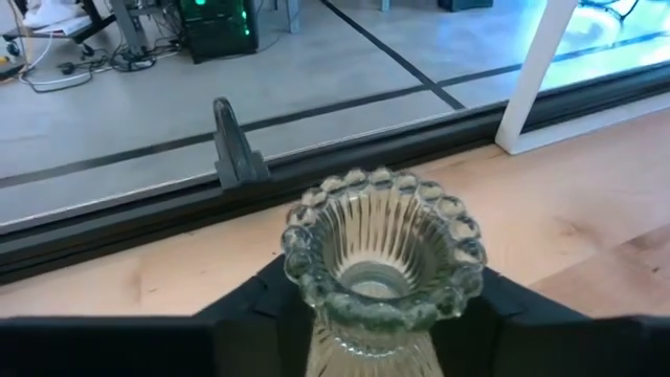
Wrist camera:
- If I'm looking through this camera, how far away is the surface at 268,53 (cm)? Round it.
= 229
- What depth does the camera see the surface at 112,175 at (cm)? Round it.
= 139
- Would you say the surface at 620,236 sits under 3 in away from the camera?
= no
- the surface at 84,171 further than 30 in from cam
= yes
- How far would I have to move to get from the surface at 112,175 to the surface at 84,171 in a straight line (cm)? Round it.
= 14
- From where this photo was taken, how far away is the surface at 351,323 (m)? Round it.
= 0.06
